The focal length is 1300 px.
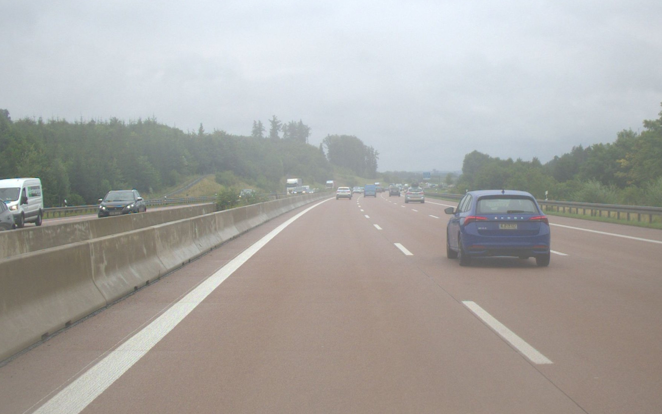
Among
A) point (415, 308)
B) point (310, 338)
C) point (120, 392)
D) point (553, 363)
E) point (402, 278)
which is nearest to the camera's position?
point (120, 392)

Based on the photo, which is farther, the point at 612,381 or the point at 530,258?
the point at 530,258

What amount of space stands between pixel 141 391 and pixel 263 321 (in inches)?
204

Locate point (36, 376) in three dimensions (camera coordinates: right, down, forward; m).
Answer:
(-2.40, 1.37, 10.58)

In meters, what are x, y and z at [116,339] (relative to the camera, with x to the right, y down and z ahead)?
(-2.15, 1.32, 13.02)

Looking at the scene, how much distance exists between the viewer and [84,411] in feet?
29.2

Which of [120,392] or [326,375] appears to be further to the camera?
[326,375]

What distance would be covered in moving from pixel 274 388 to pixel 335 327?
4449 mm

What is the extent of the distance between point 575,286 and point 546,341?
7479mm

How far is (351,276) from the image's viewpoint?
22.2m

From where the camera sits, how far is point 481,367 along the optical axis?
1095 centimetres

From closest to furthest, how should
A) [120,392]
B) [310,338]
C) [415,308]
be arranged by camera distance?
[120,392], [310,338], [415,308]

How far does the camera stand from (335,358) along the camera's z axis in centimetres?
1169

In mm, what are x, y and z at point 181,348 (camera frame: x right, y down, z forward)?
(-1432, 1341, 12420)

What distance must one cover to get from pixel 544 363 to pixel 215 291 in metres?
8.34

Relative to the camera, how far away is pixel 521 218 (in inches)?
895

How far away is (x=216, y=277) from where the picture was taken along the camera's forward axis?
21872mm

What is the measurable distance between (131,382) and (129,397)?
0.53 m

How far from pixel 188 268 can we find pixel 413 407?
1477 cm

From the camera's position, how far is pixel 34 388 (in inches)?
387

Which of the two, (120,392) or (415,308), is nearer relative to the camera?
(120,392)

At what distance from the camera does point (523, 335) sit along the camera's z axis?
44.5 feet

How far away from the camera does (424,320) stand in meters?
15.1
